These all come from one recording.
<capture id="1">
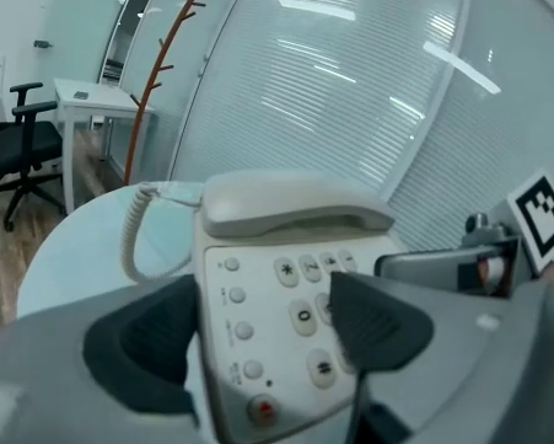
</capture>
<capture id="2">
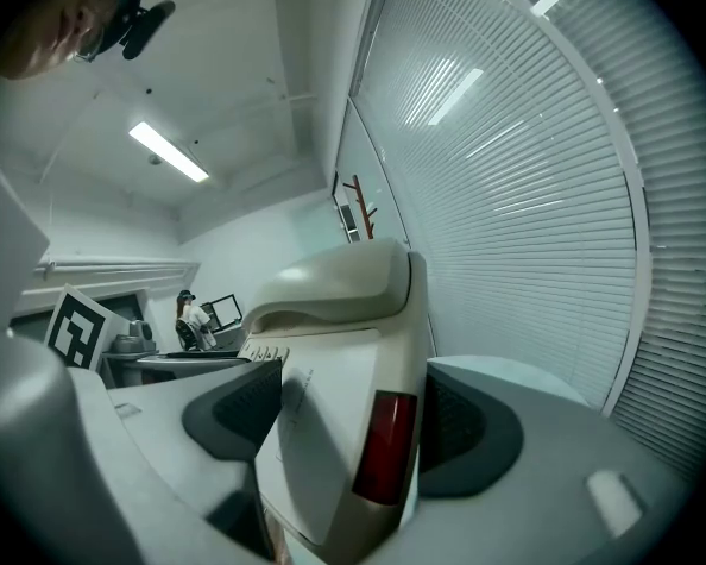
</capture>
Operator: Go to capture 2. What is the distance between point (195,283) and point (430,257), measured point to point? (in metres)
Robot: 4.168 m
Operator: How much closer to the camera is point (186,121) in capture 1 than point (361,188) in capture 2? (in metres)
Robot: 0.777 m
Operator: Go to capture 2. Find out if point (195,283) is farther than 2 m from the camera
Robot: yes
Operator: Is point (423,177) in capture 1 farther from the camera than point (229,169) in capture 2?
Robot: no
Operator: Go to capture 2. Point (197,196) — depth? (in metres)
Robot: 2.783 m
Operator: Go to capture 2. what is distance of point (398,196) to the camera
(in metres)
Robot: 1.172 m
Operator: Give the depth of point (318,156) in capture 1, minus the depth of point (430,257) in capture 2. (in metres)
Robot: -0.309 m
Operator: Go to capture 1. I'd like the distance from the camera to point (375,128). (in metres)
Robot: 0.671 m
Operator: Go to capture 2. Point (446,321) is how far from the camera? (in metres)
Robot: 1.157 m
